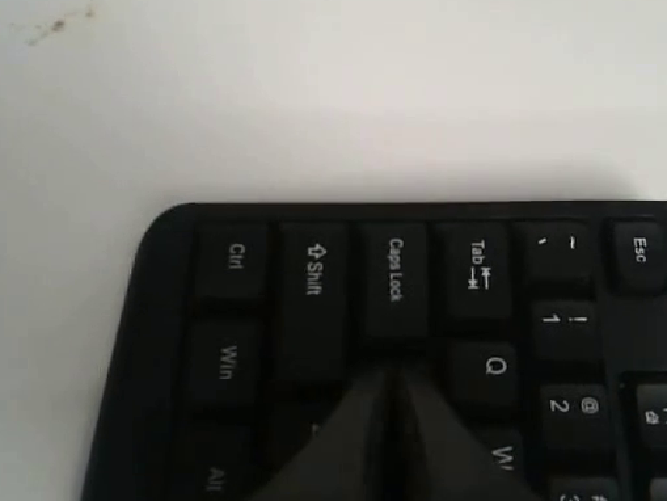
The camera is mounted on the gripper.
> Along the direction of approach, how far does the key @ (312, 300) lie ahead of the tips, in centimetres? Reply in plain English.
The approach depth from the fingertips to the key @ (312, 300) is about 3 cm.
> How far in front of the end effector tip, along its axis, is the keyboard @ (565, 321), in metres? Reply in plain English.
Depth-wise, along the approach, the keyboard @ (565, 321) lies in front of the fingers by 0.03 m.
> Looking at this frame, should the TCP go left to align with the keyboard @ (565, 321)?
Nope
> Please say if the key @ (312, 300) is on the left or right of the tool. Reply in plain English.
Aligning the TCP with the key @ (312, 300) requires a shift to the left.
